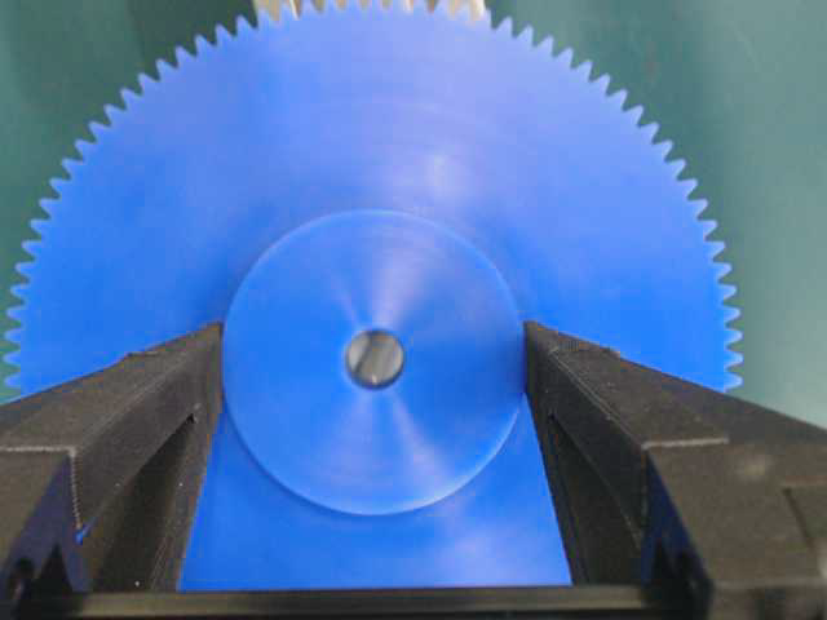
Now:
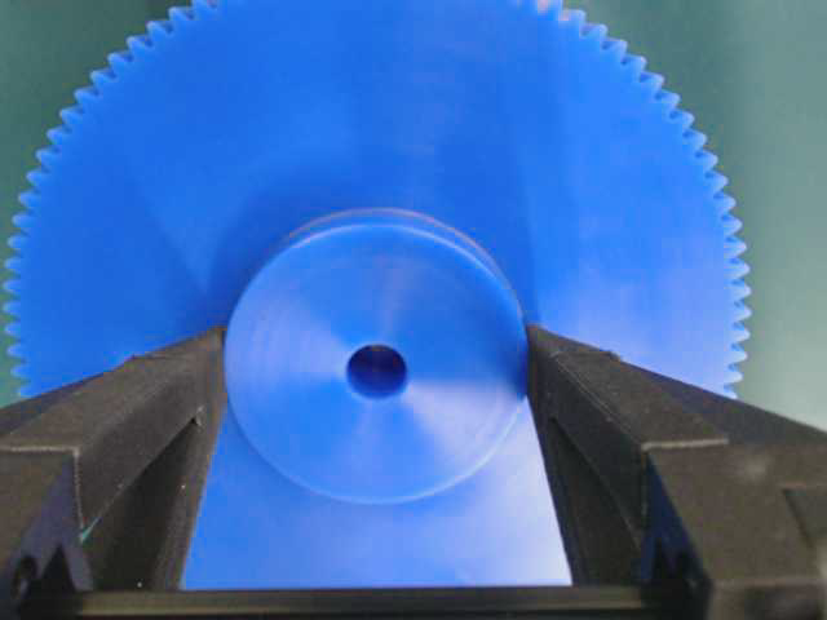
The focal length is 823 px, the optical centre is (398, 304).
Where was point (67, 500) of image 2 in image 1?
on the gripper
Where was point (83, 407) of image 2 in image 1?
on the gripper
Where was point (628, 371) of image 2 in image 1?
on the gripper
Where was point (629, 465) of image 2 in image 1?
on the gripper
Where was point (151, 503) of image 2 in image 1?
on the gripper
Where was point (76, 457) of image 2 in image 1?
on the gripper
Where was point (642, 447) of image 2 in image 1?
on the gripper
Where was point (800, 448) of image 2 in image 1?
on the gripper
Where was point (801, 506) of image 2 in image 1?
on the gripper
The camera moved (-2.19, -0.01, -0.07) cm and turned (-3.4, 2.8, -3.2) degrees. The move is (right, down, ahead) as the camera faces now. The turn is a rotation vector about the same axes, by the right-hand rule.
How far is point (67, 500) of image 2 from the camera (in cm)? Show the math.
In image 1: it moves with the camera, so can't triangulate
Estimated depth ~ 9.7 cm
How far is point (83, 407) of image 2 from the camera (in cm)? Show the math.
In image 1: it moves with the camera, so can't triangulate
Estimated depth ~ 11.3 cm
